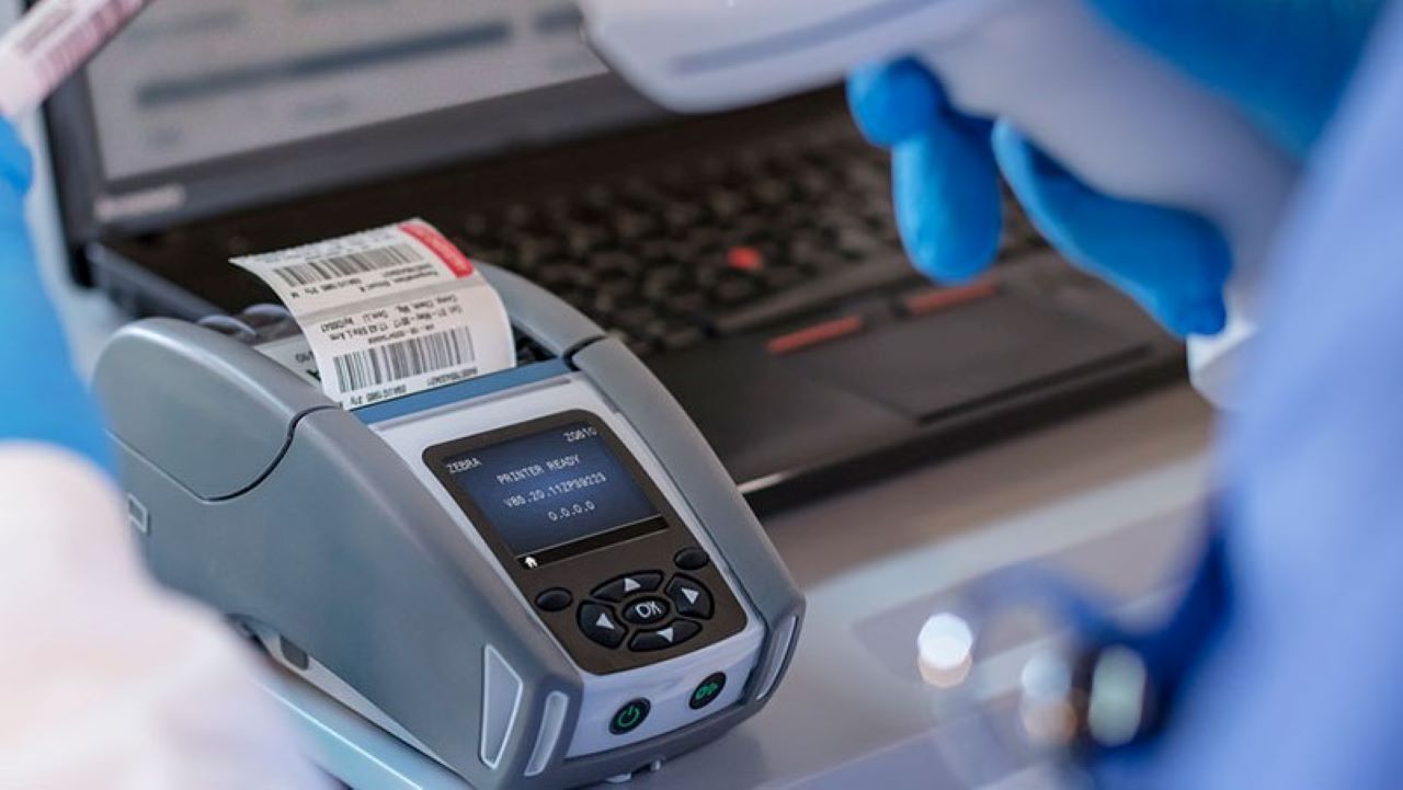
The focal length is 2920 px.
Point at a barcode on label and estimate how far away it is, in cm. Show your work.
Location: (349, 264)
Edges: (272, 273), (422, 255)
Span in the image = √((422 − 272)² + (273 − 255)²) = 151 px
Physical span ≈ 4.0 cm
Depth = focal length × physical span ÷ span in the image = 2920 × 4.0 ÷ 151 = 77.4 cm
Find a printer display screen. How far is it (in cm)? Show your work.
Location: (552, 493)
Edges: (446, 470), (657, 510)
Span in the image = √((657 − 446)² + (510 − 470)²) = 215 px
Physical span ≈ 5.4 cm
Depth = focal length × physical span ÷ span in the image = 2920 × 5.4 ÷ 215 = 73.3 cm
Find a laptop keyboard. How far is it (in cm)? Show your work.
Location: (713, 241)
Edges: (474, 254), (1021, 216)
Span in the image = √((1021 − 474)² + (254 − 216)²) = 548 px
Physical span ≈ 19.2 cm
Depth = focal length × physical span ÷ span in the image = 2920 × 19.2 ÷ 548 = 102.3 cm
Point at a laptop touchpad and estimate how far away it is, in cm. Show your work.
Location: (968, 355)
Edges: (795, 364), (1140, 344)
Span in the image = √((1140 − 795)² + (364 − 344)²) = 346 px
Physical span ≈ 11.0 cm
Depth = focal length × physical span ÷ span in the image = 2920 × 11.0 ÷ 346 = 92.8 cm
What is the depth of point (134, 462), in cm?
77.8
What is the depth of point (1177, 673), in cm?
57.0
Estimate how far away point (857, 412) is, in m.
0.893
